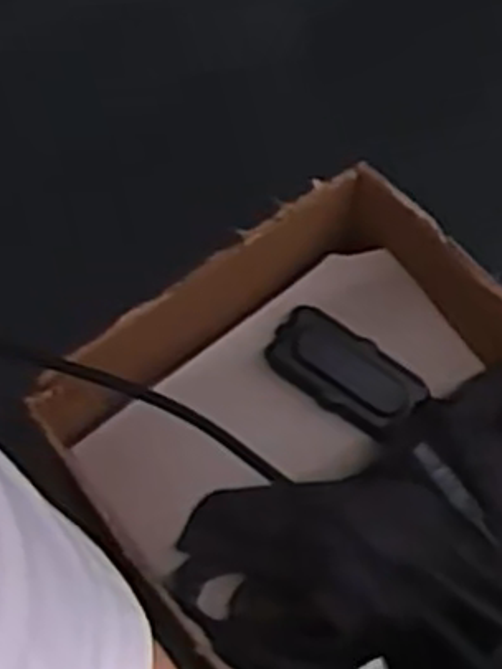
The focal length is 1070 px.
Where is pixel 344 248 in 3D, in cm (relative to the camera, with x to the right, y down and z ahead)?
(6.4, -5.8, 72.8)

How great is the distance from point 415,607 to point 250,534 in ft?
0.448

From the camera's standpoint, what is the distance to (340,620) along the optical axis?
61.6cm

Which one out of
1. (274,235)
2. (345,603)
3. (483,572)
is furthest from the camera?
(274,235)

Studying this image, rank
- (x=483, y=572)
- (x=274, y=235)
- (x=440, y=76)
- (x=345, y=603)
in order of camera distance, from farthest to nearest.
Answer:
(x=440, y=76) → (x=274, y=235) → (x=345, y=603) → (x=483, y=572)

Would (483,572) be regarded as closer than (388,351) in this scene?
Yes

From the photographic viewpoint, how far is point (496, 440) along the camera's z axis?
2.047ft

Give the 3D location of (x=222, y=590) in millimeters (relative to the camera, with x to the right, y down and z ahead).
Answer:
(-19, 166, 695)

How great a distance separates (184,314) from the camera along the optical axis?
27.08 inches

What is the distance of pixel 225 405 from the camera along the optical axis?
73.4cm

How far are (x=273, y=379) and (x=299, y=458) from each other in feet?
0.188

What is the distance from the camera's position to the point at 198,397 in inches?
28.84

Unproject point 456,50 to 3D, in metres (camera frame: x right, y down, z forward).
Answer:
(0.359, -0.495, 1.862)

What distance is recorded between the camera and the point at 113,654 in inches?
11.50

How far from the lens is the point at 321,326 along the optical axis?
0.728 meters

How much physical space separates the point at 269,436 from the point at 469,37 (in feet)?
4.259

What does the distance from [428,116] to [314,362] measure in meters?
1.346

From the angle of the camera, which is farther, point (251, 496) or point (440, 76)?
point (440, 76)

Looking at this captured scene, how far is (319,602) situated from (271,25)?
1469mm

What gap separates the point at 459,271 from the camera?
2.206ft

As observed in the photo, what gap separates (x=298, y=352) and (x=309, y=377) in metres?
0.019

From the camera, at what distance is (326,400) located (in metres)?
0.724
